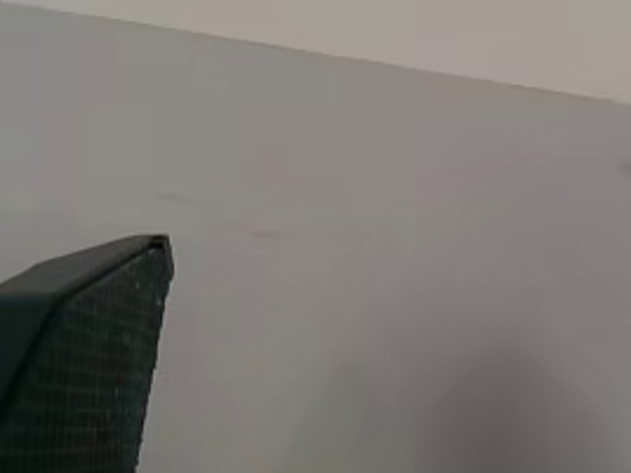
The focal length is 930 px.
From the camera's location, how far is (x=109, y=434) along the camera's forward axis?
8.5cm

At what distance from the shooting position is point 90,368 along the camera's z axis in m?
0.080

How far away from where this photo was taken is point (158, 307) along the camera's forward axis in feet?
0.338

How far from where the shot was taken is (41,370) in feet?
0.231
